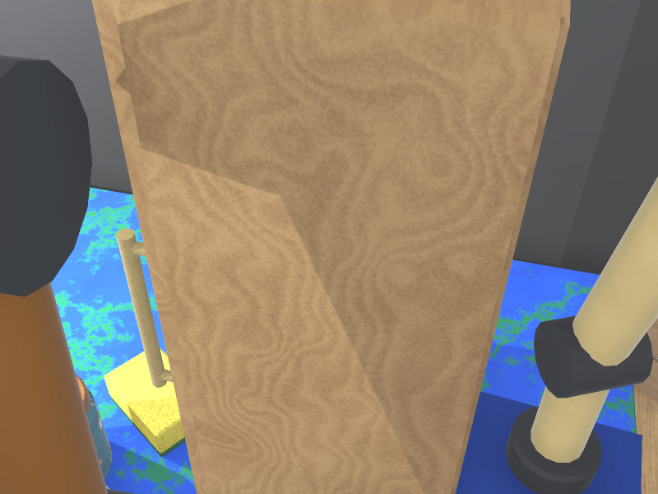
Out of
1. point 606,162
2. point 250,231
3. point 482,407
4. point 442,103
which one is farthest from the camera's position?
point 606,162

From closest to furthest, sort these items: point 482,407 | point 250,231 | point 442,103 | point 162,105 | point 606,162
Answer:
1. point 442,103
2. point 162,105
3. point 250,231
4. point 482,407
5. point 606,162

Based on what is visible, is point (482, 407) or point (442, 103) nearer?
point (442, 103)

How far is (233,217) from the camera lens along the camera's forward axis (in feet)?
1.170

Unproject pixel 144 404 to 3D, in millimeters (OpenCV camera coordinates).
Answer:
(-175, 149, 689)

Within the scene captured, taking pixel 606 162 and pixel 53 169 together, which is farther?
pixel 606 162

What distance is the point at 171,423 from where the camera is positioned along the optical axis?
0.674 metres

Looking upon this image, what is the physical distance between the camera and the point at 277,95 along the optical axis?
0.304m

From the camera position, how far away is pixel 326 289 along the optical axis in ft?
1.223

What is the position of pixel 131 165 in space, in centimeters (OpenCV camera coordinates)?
(-9.9, -4.0, 36.2)

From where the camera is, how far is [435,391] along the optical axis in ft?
1.324

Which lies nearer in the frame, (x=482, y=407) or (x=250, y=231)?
(x=250, y=231)

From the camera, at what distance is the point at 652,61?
71.9 cm

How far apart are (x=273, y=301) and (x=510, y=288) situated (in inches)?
20.99

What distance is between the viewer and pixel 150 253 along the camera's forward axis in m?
0.401

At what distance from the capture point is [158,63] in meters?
0.309

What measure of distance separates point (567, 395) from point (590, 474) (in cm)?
12.8

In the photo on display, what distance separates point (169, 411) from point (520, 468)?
32.8 cm

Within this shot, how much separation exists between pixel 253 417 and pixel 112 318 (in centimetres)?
40.5

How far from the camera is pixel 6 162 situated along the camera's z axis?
0.881 feet

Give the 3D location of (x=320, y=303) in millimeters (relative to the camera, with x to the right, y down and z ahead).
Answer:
(-5, 30, 381)

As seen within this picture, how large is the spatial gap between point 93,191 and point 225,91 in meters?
0.738

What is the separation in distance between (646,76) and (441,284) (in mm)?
501
